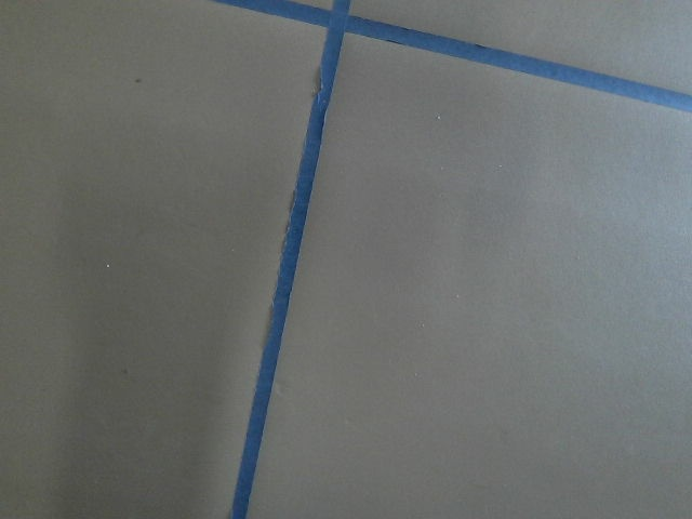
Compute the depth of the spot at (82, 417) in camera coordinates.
31.4 cm
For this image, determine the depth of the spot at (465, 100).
31.2 cm
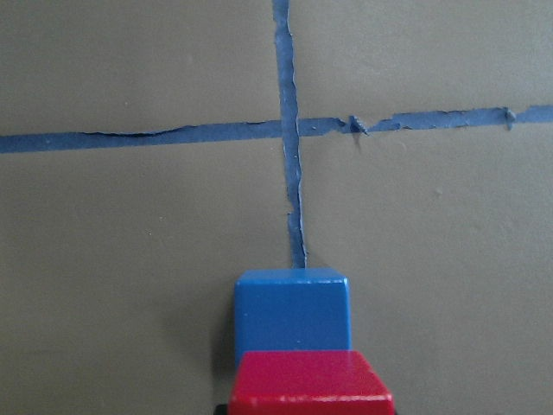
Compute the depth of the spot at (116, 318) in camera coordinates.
21.9 cm
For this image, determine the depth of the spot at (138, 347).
21.8 cm
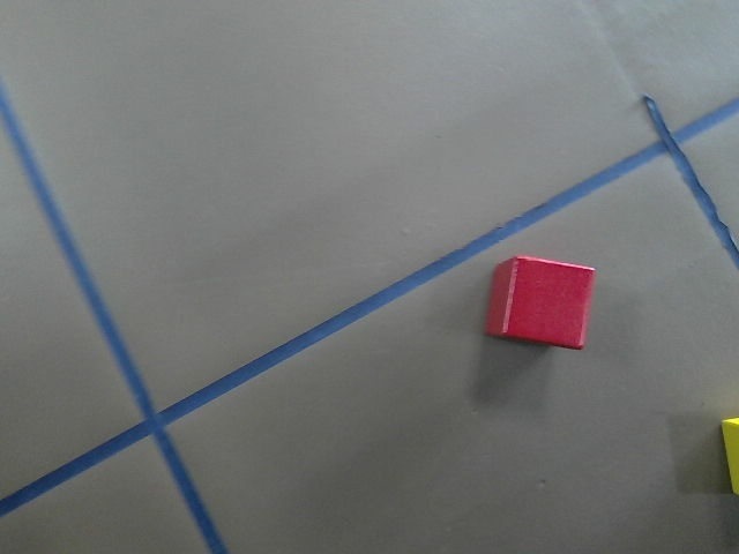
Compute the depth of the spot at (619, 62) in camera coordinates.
38.3 cm
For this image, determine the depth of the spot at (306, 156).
37.4 cm
